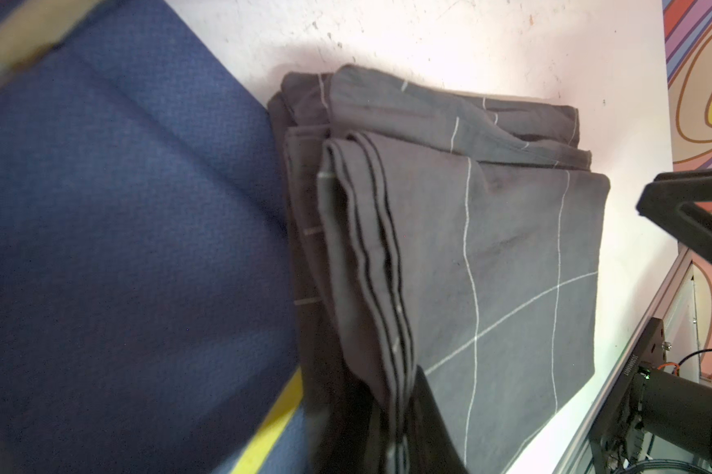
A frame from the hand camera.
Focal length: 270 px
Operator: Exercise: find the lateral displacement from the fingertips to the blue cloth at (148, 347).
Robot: left: 72 mm
